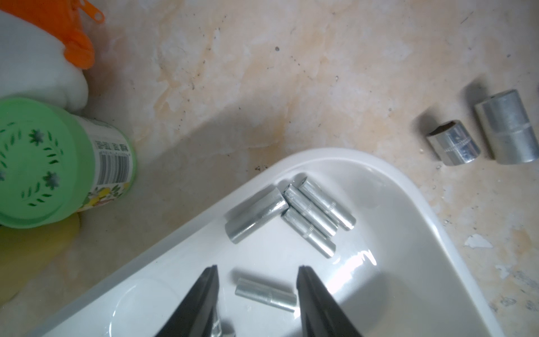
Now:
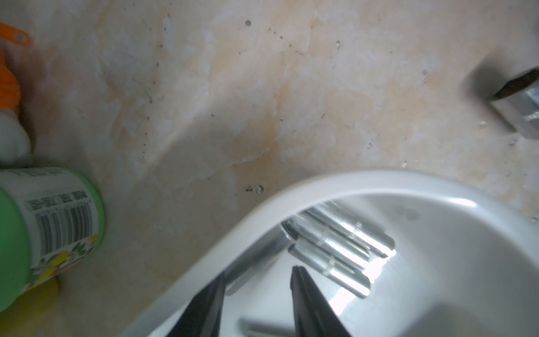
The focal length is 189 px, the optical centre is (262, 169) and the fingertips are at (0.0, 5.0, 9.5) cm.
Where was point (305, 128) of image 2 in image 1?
[306, 131]
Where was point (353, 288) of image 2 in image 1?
[322, 249]
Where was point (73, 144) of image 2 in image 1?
[121, 108]
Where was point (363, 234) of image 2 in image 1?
[335, 211]
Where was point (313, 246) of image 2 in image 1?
[299, 215]
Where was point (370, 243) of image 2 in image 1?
[339, 218]
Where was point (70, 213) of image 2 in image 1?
[117, 159]
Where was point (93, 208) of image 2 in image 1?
[130, 161]
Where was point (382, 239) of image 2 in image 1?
[348, 217]
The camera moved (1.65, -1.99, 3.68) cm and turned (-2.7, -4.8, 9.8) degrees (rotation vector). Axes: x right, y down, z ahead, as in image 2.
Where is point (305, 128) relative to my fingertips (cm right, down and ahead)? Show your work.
Match in image 1: (306, 131)
Lens distortion: small
With the camera's turn undone = (306, 131) rotated by (2.7, 4.8, -9.8) degrees = (315, 112)
Parallax in y = 112 - 128 = -16 px
Pixels from centre = 112 - 169 = -57 px
Depth = (focal length * move down - pixels from centre * move ahead) / parallax = (189 * (-1.99) - (-57) * 3.68) / (-16) = (-376.11 - (-209.76)) / (-16) = -166.35 / (-16) = 10.4 cm
Right of the camera: about 2.4 cm
Down from the camera: about -2.1 cm
Offset = (right, down, depth) - fingertips = (2.4, -2.1, 10.4) - (0.0, 5.0, 9.5) = (2.4, -7.1, 0.9) cm
Between the fingers? no
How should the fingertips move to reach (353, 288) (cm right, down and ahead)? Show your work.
Match in image 1: (322, 249)
Lens distortion: small
With the camera's turn undone = (322, 249) rotated by (2.7, 4.8, -9.8) degrees = (351, 228)
Parallax in y = 228 - 288 = -60 px
Pixels from centre = 228 - 169 = 59 px
Depth = (focal length * move down - pixels from centre * move ahead) / parallax = (189 * (-1.99) - 59 * 3.68) / (-60) = (-376.11 - 217.12) / (-60) = -593.23 / (-60) = 9.9 cm
Right of the camera: about 4.8 cm
Down from the camera: about 5.9 cm
Offset = (right, down, depth) - fingertips = (4.8, 5.9, 9.9) - (0.0, 5.0, 9.5) = (4.8, 0.9, 0.4) cm
Between the fingers? maybe
